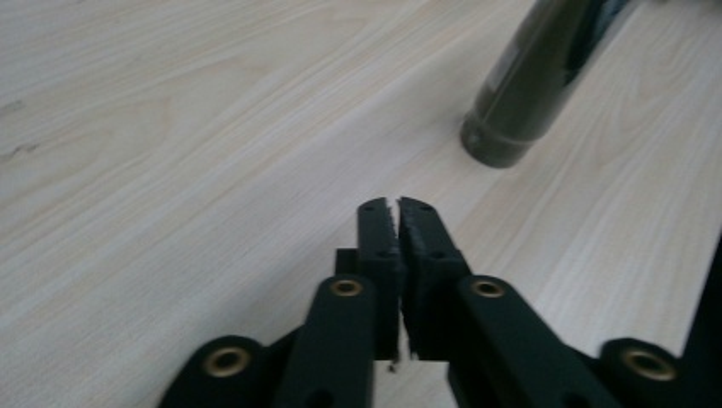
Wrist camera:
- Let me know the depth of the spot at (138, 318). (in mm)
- Somewhere near 133 millimeters.
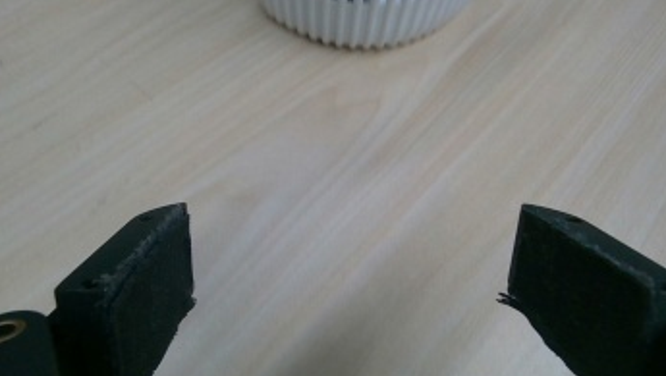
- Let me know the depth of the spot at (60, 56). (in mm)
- Somewhere near 217 millimeters.
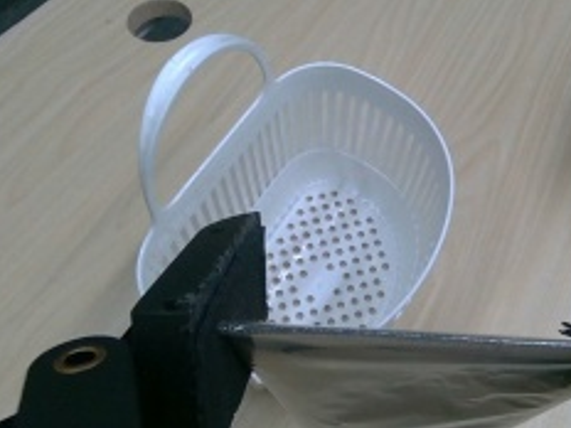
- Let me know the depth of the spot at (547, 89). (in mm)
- Somewhere near 399 millimeters.
